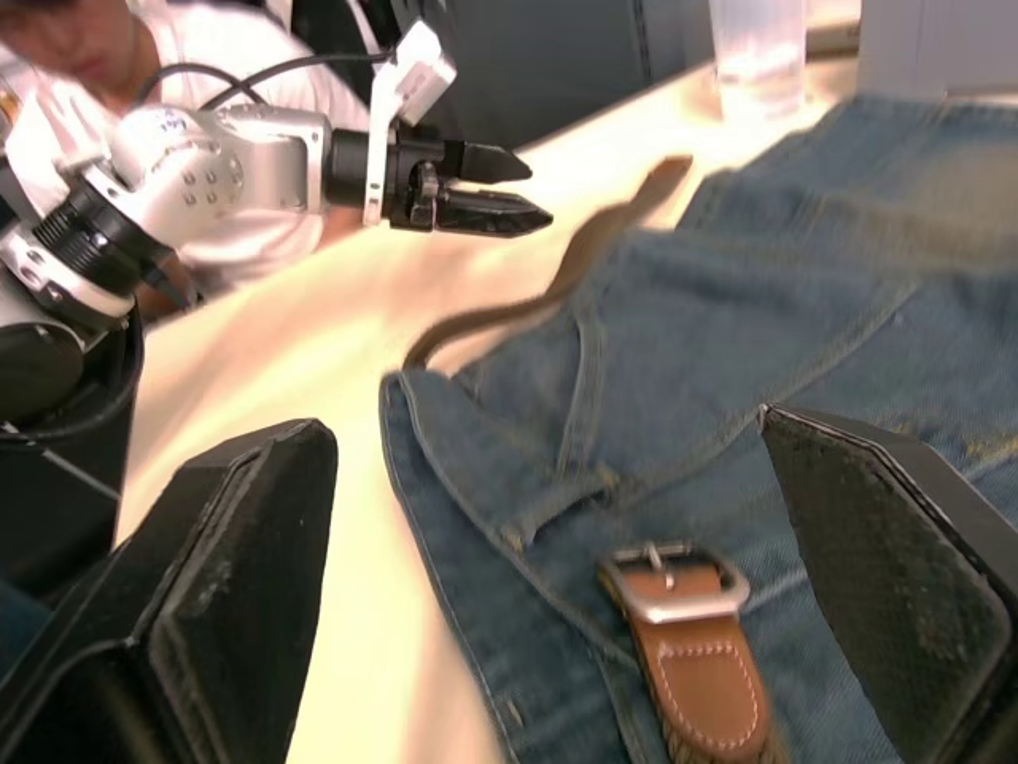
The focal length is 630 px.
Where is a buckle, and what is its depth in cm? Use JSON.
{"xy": [726, 604], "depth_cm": 18.1}
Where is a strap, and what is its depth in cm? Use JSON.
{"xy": [630, 210], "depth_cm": 45.2}
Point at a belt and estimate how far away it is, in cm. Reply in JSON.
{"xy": [679, 597], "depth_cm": 18.5}
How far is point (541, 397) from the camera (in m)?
0.31
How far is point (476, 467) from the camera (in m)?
0.28
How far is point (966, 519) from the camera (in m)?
0.06
